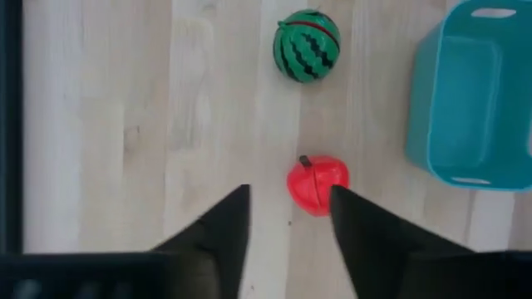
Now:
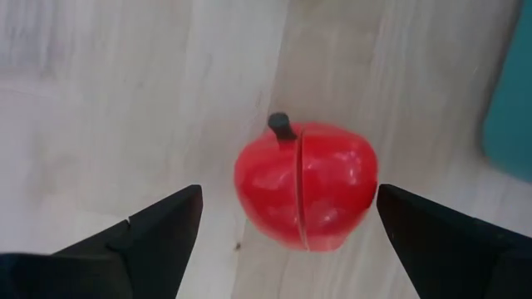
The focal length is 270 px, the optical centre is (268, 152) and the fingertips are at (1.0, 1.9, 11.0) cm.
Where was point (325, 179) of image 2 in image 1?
[326, 181]
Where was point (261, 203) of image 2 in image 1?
[300, 195]
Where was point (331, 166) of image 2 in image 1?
[327, 176]
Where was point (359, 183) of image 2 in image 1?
[340, 181]
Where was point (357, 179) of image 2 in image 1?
[339, 180]
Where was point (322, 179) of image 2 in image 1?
[325, 181]
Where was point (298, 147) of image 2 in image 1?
[313, 168]
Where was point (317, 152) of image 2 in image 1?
[322, 170]
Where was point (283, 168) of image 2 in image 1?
[307, 178]
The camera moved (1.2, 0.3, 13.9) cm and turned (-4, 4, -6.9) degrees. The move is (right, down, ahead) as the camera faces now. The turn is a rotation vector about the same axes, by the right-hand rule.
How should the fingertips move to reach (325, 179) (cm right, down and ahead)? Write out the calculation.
In image 1: (326, 181)
Lens distortion: small, but the shift is too small to rely on once the turn is undone
Estimated depth ≈ 9.7 cm
Right of the camera = (x - centre x) * depth / focal length = (325 - 268) * 9.7 / 270 = 2.0 cm
Down from the camera = (y - centre y) * depth / focal length = (179 - 152) * 9.7 / 270 = 1.0 cm
From the fingertips = (right, down, depth) - fingertips = (2.0, 1.0, 9.7) - (1.0, 1.9, 11.0) = (1.0, -0.9, -1.3) cm
Would the fingertips close on that exact spot? maybe
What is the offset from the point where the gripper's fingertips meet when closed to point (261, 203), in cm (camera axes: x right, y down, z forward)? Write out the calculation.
In image 1: (300, 195)
Lens distortion: small, but the shift is too small to rely on once the turn is undone
Estimated depth ≈ 10.3 cm
Right of the camera = (x - centre x) * depth / focal length = (261 - 268) * 10.3 / 270 = -0.3 cm
Down from the camera = (y - centre y) * depth / focal length = (203 - 152) * 10.3 / 270 = 1.9 cm
From the fingertips = (right, down, depth) - fingertips = (-0.3, 1.9, 10.3) - (1.0, 1.9, 11.0) = (-1.3, 0.0, -0.7) cm
Would the fingertips close on that exact spot? yes
